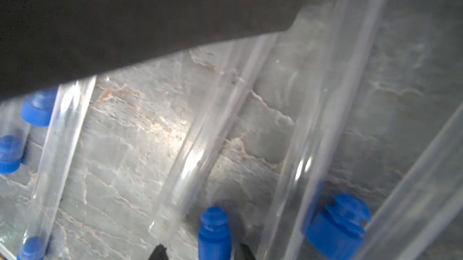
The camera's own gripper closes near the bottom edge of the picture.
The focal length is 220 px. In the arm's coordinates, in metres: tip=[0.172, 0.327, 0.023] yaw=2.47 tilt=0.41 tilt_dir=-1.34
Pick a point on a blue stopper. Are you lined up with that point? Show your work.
Blue stopper: pixel (214, 234)
Going straight down, the gripper lands at: (200, 259)
Gap right in the image: about 0.006 m
Gap up in the image: about 0.012 m
Image right, in the arm's axes = (cos(yaw), sin(yaw)) = (cos(2.47), sin(2.47)) = (-0.783, 0.622)
Image up, in the arm's axes = (-sin(yaw), cos(yaw)) = (-0.622, -0.783)
Move = gap right * image right + gap up * image up = 0.006 * (-0.783, 0.622) + 0.012 * (-0.622, -0.783) = (-0.012, -0.006) m
Goal = tip + move = (0.172, 0.327) + (-0.012, -0.006) = (0.160, 0.321) m
Length of the move = sqrt((-0.012)^2 + (-0.006)^2) = 0.013 m
Lined up (within 0.02 m)? 0.013 < 0.02, so yes
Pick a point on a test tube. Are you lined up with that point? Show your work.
Test tube: pixel (246, 54)
Going straight down, the gripper lands at: (200, 259)
Gap right in the image: about 0.014 m
Gap up in the image: about 0.081 m
Image right, in the arm's axes = (cos(yaw), sin(yaw)) = (cos(2.47), sin(2.47)) = (-0.783, 0.622)
Image up, in the arm's axes = (-sin(yaw), cos(yaw)) = (-0.622, -0.783)
Move = gap right * image right + gap up * image up = 0.014 * (-0.783, 0.622) + 0.081 * (-0.622, -0.783) = (-0.061, -0.055) m
Goal = tip + move = (0.172, 0.327) + (-0.061, -0.055) = (0.111, 0.272) m
Length of the move = sqrt((-0.061)^2 + (-0.055)^2) = 0.082 m
Lined up (within 0.02 m)? 0.082 >= 0.02, so no
